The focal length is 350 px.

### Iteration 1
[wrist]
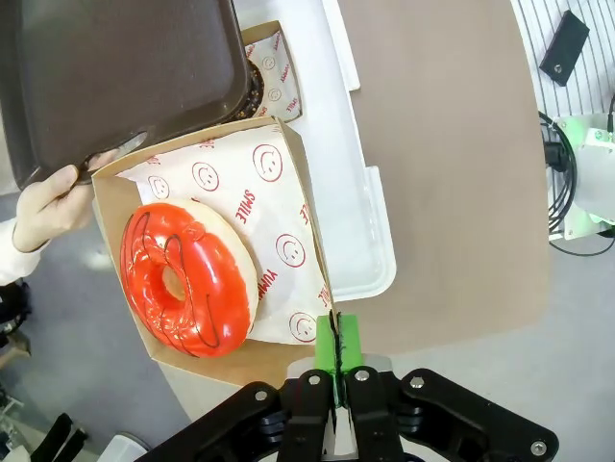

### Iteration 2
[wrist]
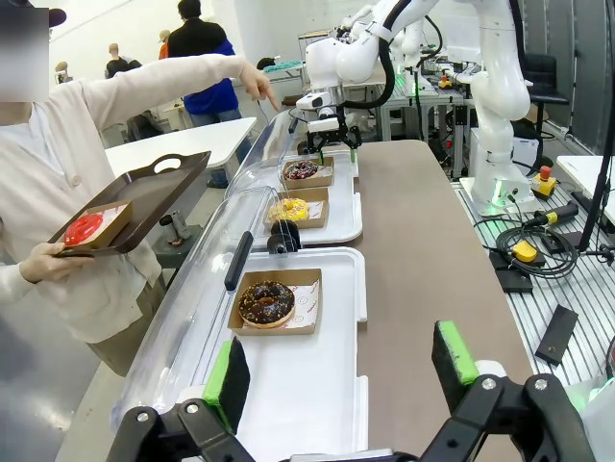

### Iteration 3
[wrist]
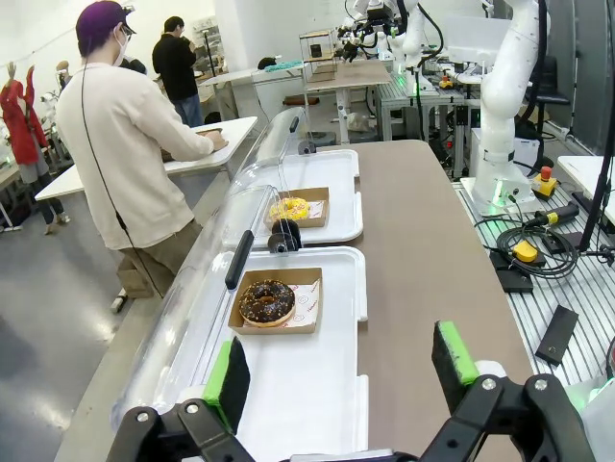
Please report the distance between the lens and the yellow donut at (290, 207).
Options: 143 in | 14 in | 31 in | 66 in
31 in

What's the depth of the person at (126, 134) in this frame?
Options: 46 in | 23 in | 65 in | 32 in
32 in

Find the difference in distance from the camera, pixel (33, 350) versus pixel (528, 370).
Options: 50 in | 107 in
50 in

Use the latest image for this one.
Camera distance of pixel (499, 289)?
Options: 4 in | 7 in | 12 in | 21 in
21 in

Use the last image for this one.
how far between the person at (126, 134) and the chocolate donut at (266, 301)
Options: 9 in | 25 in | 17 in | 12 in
25 in

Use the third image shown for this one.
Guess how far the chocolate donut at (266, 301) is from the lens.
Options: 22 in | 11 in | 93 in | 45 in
22 in

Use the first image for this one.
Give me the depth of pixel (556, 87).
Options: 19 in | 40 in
19 in

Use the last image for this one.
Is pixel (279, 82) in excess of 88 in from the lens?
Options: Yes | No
Yes

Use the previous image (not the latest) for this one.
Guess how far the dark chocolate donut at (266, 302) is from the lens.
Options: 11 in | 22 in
22 in

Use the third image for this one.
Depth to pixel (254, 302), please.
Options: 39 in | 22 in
22 in

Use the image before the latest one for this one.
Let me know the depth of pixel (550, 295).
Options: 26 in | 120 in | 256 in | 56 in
26 in

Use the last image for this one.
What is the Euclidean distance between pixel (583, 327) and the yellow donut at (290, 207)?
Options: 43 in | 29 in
29 in

